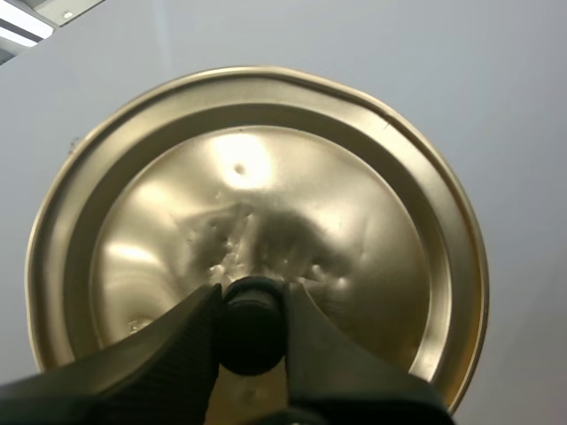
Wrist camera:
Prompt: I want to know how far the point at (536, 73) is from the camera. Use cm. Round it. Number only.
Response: 35

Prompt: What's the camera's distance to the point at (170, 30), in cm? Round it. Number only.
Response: 29

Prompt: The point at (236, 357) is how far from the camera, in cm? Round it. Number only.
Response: 10

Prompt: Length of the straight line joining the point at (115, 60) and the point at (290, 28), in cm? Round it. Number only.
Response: 15

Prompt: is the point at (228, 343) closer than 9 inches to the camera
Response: yes

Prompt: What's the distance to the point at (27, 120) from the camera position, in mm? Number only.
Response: 293

